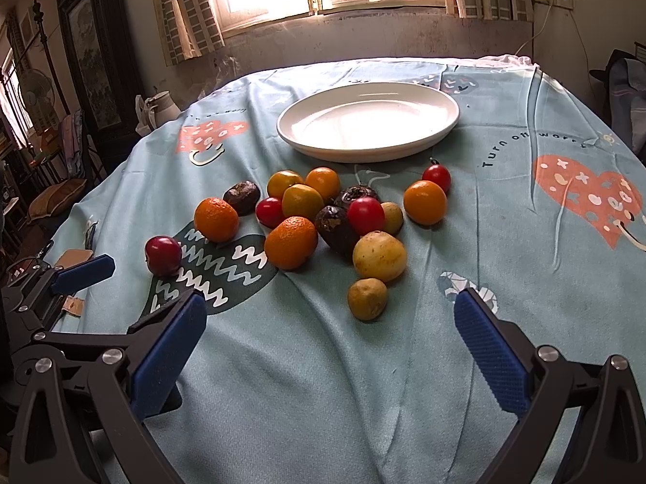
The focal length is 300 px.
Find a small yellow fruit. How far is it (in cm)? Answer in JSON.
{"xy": [368, 298], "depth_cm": 18.3}
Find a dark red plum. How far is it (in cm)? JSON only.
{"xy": [163, 255], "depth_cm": 24.6}
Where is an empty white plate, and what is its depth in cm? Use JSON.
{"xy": [368, 120], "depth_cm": 42.8}
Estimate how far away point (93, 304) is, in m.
0.223
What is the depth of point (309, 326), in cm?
19.5
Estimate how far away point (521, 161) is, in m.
0.279
